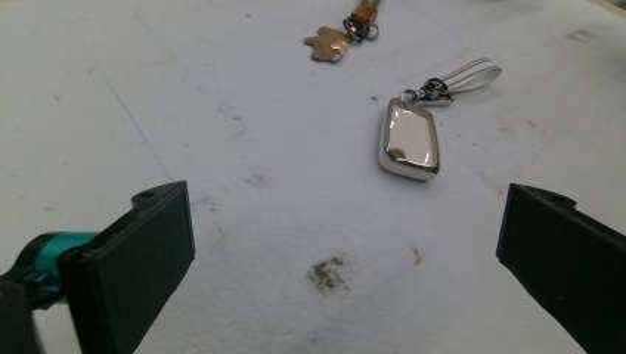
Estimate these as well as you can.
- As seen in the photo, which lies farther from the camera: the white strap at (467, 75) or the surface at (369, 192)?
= white strap at (467, 75)
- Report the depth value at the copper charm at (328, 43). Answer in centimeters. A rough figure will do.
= 30
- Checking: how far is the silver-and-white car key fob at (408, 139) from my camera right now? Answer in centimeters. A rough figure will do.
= 23
